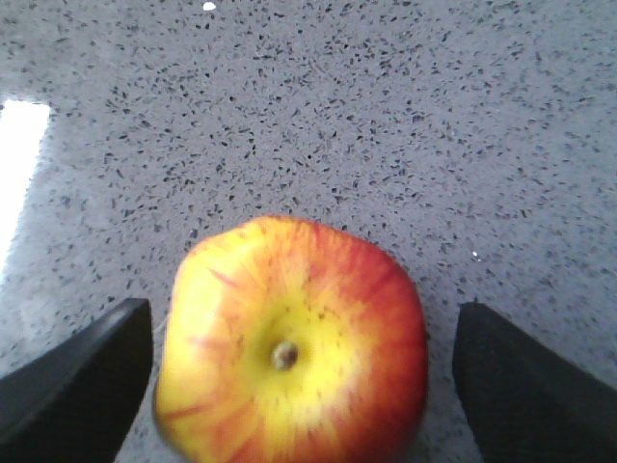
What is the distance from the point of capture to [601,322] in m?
0.185

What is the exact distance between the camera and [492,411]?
0.321 feet

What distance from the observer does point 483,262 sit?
0.602 ft

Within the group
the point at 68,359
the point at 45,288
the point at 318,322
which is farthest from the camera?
the point at 45,288

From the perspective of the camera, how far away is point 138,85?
180 mm

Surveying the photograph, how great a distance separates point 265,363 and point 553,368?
5.8 cm

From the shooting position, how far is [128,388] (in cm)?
10.3

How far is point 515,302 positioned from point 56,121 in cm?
18.2

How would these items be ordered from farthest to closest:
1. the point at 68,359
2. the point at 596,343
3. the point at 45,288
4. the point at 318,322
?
the point at 596,343
the point at 45,288
the point at 318,322
the point at 68,359

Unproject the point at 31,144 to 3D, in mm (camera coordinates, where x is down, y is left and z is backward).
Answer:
(-24, 99, -171)

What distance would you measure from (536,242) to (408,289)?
9.6 cm

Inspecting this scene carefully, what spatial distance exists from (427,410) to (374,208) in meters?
0.075

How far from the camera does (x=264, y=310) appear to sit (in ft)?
0.356

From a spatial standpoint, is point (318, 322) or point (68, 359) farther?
point (318, 322)

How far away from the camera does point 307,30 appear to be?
7.62 inches

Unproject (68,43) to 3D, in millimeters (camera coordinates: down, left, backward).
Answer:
(-63, 90, -180)

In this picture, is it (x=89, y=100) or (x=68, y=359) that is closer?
(x=68, y=359)

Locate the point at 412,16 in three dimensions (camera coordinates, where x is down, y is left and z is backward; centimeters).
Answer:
(-8.2, -4.3, -20.1)

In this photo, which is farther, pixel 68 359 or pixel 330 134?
pixel 330 134

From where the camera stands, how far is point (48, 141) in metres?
0.172

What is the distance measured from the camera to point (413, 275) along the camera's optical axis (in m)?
0.179

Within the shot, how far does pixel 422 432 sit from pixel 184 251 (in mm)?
105

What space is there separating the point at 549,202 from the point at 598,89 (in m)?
0.057
